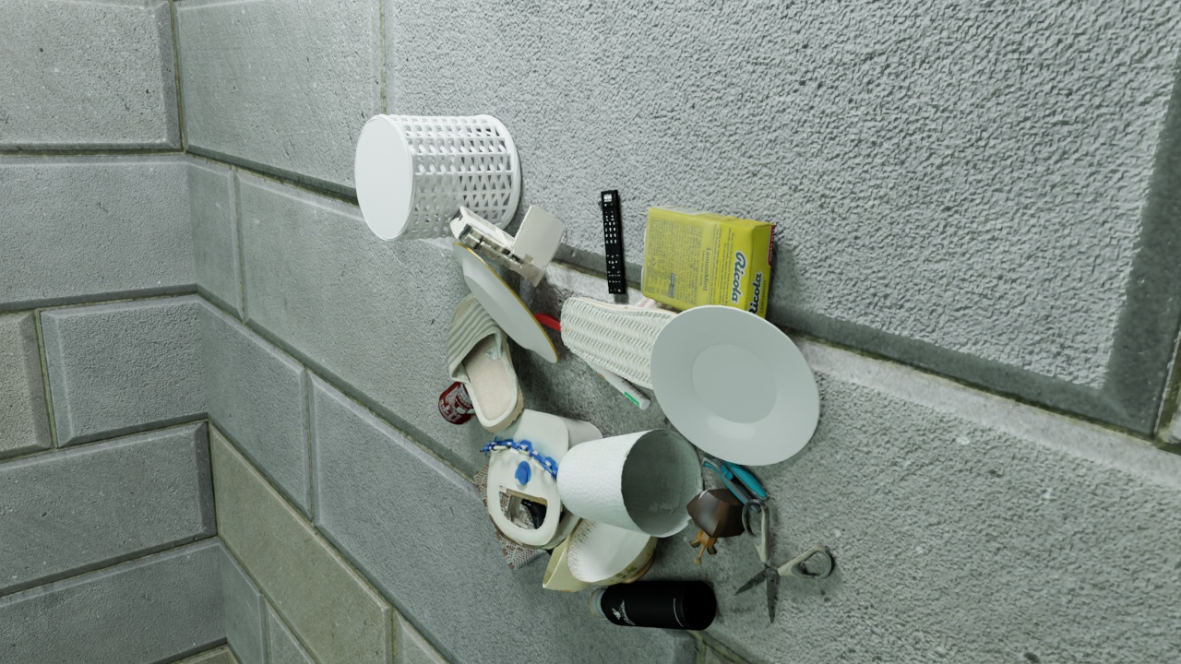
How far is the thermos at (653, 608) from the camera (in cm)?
116.9
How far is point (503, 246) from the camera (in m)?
1.14
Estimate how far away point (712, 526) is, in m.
1.01
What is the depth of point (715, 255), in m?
0.98
